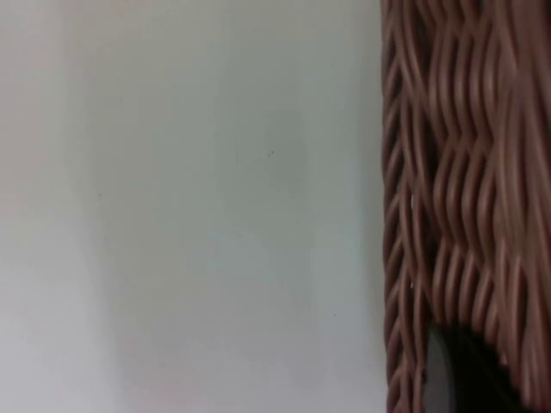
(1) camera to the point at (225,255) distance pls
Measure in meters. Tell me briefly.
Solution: Looking through the camera, the point at (225,255) is about 0.253 meters away.
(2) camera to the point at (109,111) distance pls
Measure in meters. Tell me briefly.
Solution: Looking through the camera, the point at (109,111) is about 0.228 meters away.
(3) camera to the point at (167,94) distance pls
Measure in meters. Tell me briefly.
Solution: Looking through the camera, the point at (167,94) is about 0.236 meters away.
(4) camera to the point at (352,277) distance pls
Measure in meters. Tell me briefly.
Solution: Looking through the camera, the point at (352,277) is about 0.278 meters away.
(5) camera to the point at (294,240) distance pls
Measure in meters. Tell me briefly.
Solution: Looking through the camera, the point at (294,240) is about 0.264 meters away.
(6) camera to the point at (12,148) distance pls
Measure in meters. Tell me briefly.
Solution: Looking through the camera, the point at (12,148) is about 0.217 meters away.
